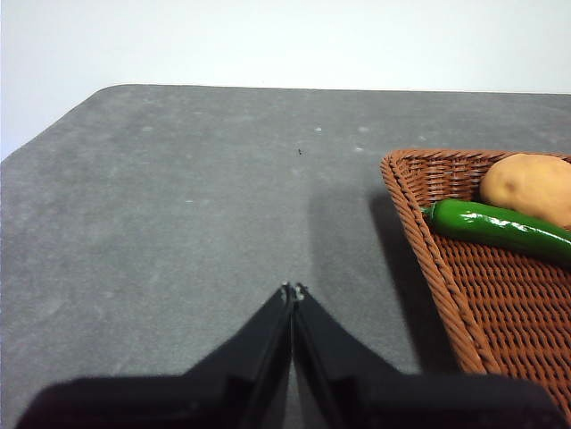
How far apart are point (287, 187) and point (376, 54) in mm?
413

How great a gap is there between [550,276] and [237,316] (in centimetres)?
23.4

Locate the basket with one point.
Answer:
(464, 295)

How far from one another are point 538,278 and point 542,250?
2.2 centimetres

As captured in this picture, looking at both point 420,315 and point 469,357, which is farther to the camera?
point 420,315

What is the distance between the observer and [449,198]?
1.244 feet

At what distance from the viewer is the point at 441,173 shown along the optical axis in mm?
375

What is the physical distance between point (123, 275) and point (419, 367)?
0.720 feet

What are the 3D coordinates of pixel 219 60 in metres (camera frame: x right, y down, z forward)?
(-0.126, -0.270, 0.710)

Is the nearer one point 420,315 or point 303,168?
point 420,315

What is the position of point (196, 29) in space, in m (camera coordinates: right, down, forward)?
(-0.159, -0.310, 0.679)

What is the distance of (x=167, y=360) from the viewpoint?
0.247 m

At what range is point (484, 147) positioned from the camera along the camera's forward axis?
0.545 meters

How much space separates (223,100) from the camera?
0.681m

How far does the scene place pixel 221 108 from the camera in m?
0.645

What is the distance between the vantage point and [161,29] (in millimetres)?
676

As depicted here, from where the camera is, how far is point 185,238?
351 millimetres

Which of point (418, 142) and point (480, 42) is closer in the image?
point (418, 142)
